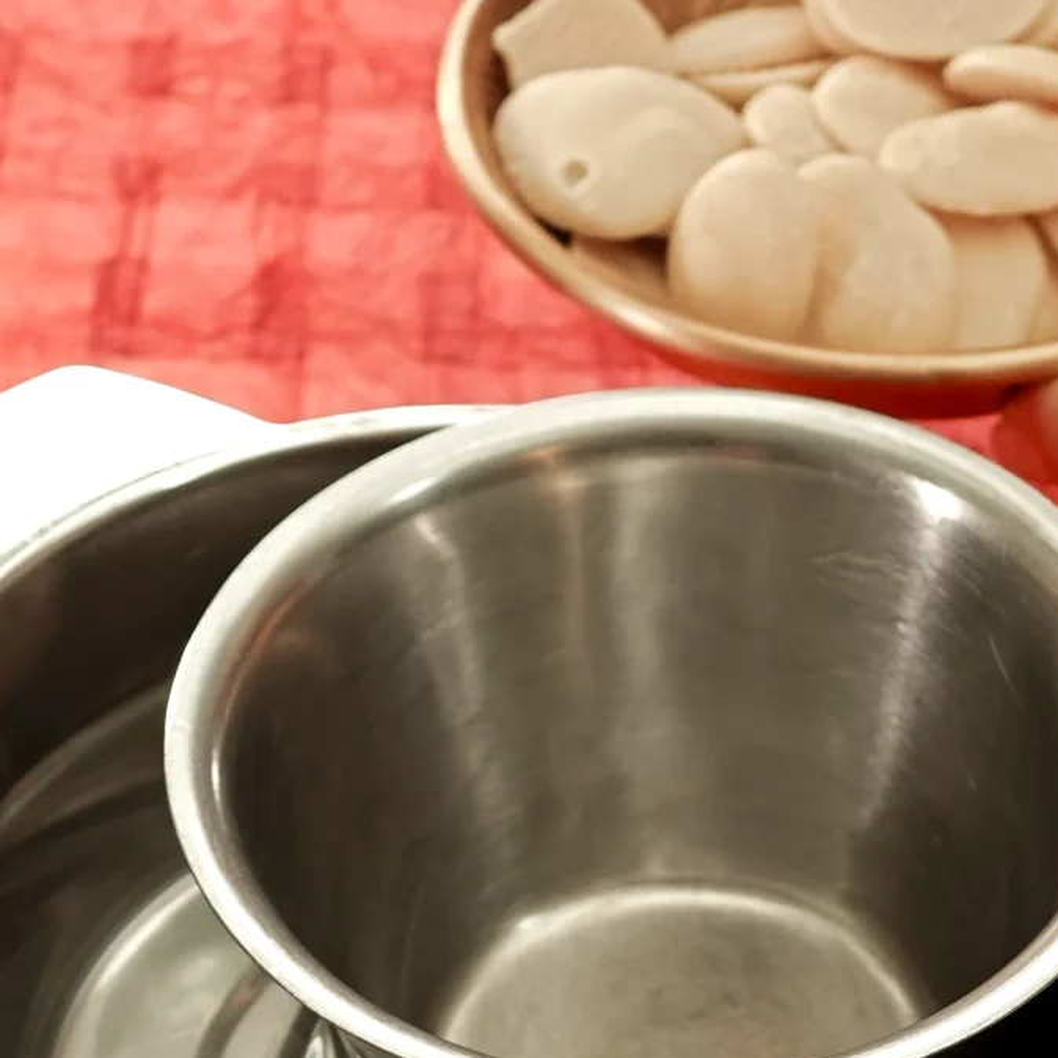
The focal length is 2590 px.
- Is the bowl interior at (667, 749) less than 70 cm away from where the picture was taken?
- yep
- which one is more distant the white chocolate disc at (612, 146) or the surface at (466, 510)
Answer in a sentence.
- Between the white chocolate disc at (612, 146) and the surface at (466, 510), the more distant from the lens is the white chocolate disc at (612, 146).
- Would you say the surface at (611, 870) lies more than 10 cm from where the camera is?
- yep
